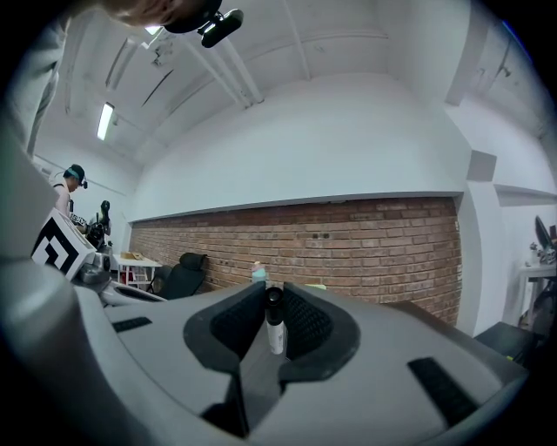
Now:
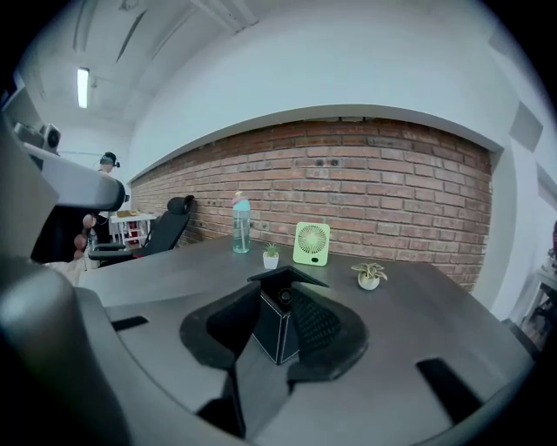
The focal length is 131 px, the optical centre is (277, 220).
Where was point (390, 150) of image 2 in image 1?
[367, 222]
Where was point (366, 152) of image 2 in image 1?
[349, 225]
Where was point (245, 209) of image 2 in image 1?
[262, 276]
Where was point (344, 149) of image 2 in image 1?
[332, 225]
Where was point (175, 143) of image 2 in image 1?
[191, 204]
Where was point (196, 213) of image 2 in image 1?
[207, 270]
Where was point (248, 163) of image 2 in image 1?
[258, 233]
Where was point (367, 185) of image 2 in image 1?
[351, 251]
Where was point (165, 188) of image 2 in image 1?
[174, 240]
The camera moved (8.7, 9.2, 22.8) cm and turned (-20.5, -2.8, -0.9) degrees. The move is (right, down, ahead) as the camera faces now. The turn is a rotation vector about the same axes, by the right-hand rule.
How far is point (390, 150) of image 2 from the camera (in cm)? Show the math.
In image 1: (367, 222)
Lens distortion: too large to triangulate
Depth ≈ 46.9 cm
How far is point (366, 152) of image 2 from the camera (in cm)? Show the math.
In image 1: (349, 225)
Lens distortion: too large to triangulate
Depth ≈ 51.9 cm
